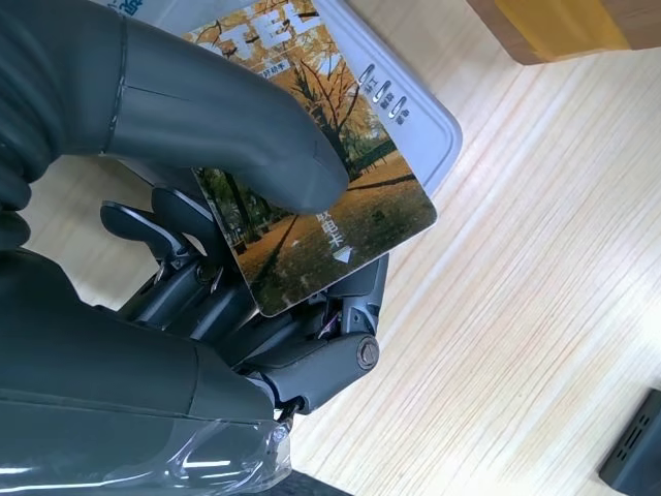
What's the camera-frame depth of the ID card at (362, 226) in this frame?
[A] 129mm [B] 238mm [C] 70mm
[A]

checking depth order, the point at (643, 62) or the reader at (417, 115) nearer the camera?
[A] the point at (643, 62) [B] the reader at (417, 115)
[B]

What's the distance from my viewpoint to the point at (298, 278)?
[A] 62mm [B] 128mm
[B]

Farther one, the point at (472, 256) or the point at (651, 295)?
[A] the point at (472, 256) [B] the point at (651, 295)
[B]

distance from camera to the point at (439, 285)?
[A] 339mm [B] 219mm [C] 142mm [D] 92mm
[B]

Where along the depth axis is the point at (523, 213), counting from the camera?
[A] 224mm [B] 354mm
[A]

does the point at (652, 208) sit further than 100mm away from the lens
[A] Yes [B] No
[A]

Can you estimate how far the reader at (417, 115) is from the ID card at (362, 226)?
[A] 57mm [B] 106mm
[A]

